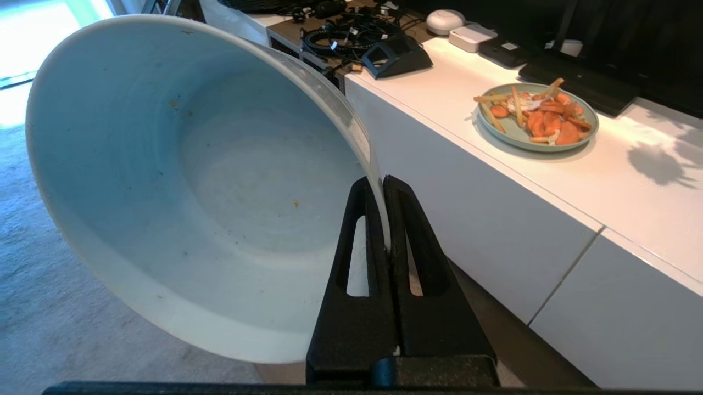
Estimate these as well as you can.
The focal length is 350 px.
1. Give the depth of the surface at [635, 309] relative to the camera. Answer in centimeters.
47.7
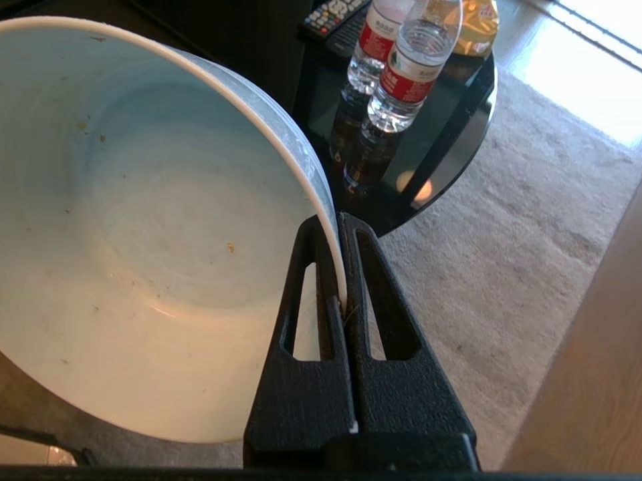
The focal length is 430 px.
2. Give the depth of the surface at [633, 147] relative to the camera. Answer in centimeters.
140.3
